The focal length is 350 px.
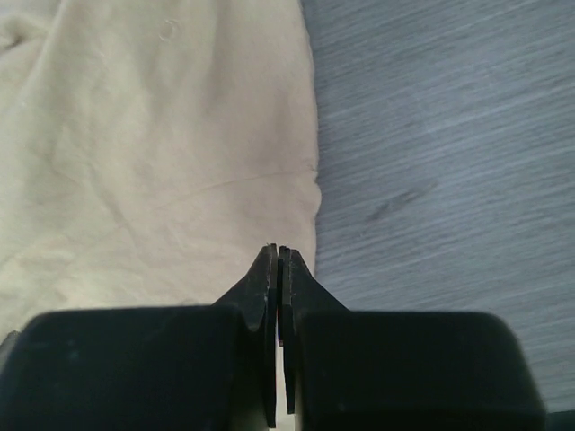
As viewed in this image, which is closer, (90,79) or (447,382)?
(447,382)

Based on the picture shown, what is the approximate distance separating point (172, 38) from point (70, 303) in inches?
6.58

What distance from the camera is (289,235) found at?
0.19m

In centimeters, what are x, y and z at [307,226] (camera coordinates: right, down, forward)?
(1.0, 0.6, 18.9)

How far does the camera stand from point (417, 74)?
162 mm

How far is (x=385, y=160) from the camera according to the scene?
0.573ft

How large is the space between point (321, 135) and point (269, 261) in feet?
0.26

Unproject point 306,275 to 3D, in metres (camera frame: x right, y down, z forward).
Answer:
(0.005, 0.018, 0.107)

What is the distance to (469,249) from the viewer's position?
18.2 centimetres

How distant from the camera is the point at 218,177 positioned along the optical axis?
0.600 feet

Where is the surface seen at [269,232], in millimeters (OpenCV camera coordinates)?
(-11, 9, 192)

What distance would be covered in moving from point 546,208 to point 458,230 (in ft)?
0.14

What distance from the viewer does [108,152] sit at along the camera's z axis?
0.19m

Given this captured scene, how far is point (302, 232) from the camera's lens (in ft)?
0.62

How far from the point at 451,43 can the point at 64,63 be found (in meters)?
0.18

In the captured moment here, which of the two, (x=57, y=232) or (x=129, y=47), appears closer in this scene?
(x=129, y=47)

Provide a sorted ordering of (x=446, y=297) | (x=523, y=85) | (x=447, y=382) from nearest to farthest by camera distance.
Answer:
(x=447, y=382)
(x=523, y=85)
(x=446, y=297)

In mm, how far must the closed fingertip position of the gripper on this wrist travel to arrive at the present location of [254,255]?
50

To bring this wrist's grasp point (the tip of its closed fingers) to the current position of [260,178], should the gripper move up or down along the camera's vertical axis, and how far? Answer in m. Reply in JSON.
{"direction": "up", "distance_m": 0.037}

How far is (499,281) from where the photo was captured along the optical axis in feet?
0.61

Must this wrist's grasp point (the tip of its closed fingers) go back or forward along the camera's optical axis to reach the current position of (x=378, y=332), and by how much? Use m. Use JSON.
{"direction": "back", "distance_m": 0.116}

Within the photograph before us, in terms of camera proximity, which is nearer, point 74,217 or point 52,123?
point 52,123

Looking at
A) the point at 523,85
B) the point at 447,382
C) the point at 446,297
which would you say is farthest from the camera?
the point at 446,297

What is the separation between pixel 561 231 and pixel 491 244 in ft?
0.11

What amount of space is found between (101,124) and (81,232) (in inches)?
2.46

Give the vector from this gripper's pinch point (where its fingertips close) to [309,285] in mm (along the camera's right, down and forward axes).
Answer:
(9, 2, -51)

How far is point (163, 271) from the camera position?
20.0 cm
